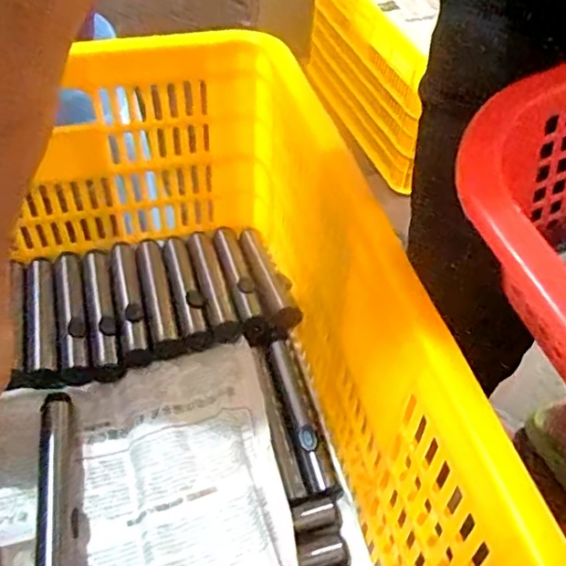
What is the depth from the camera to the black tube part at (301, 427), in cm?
52.8
